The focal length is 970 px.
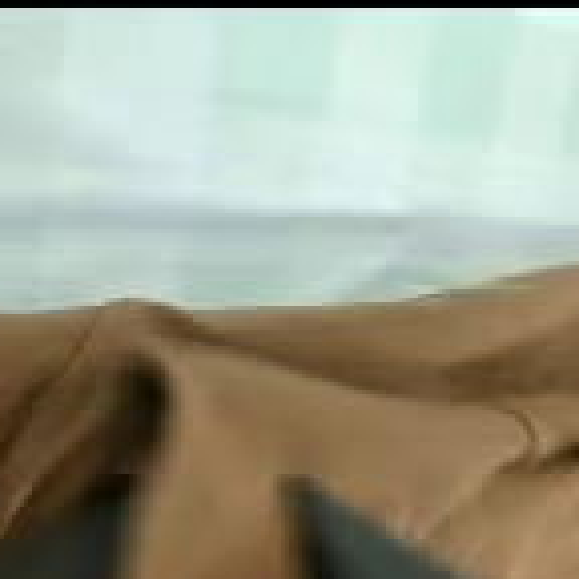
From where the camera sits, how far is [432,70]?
28.7 cm

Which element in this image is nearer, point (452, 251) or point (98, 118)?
point (98, 118)

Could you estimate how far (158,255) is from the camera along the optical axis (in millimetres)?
233

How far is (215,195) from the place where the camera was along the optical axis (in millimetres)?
241

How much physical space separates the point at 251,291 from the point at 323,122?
49mm

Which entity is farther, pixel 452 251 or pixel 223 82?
pixel 452 251

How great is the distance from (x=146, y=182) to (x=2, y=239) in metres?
0.040

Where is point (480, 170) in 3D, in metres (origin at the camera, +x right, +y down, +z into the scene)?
(0.061, -0.038, 0.316)

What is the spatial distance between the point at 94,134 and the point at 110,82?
0.012 m

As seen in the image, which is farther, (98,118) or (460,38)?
(460,38)

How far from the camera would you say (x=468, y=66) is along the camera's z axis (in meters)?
0.298

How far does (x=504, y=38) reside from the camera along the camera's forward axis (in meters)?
0.306

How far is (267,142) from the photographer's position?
249 mm

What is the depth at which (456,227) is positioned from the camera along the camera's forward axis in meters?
0.314

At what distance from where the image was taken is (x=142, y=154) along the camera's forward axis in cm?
22.3

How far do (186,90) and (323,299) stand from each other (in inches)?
3.11

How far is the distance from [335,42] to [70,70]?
8.1 cm

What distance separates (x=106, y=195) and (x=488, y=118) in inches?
5.64

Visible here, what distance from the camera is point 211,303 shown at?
0.822 feet

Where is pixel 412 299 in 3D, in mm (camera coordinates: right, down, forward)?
(39, 3, 309)

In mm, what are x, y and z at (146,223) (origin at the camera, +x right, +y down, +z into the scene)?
(-34, -16, 229)
